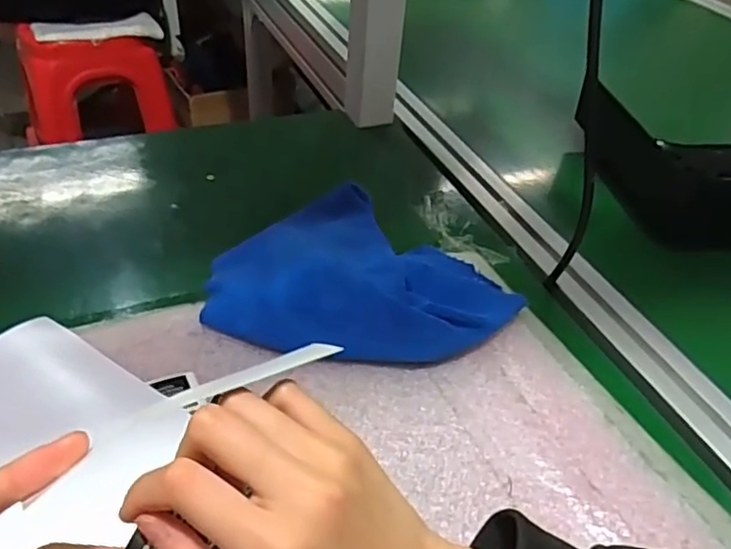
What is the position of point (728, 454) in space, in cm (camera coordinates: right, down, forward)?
(21.5, 10.7, 37.3)

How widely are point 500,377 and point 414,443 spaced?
7.4cm

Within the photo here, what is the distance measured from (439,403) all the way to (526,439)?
5.3 cm

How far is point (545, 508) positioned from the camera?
323 millimetres

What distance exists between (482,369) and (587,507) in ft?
0.33

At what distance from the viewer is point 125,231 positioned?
490mm

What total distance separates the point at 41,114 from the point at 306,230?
50.79 inches

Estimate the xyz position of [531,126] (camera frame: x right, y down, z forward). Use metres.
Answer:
(0.335, -0.297, 1.277)

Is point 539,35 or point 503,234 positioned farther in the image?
point 539,35

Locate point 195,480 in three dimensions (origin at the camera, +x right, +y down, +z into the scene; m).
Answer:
(-0.053, 0.065, 0.195)

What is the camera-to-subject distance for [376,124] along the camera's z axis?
2.116 feet

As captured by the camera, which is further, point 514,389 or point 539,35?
point 539,35

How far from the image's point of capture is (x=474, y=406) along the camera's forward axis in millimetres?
370

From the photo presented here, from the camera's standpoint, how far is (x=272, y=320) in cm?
39.9

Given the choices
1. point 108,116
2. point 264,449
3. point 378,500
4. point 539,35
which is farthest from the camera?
point 108,116

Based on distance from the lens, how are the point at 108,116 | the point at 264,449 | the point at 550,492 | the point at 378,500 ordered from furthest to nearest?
1. the point at 108,116
2. the point at 550,492
3. the point at 378,500
4. the point at 264,449

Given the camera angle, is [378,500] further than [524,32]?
No

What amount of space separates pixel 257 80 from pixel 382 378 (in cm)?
93.6

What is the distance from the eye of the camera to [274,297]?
16.18 inches

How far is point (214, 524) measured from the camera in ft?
0.63

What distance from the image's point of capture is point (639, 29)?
1.08 meters

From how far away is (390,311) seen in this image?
0.39 meters

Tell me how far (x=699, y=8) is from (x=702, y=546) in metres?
0.93
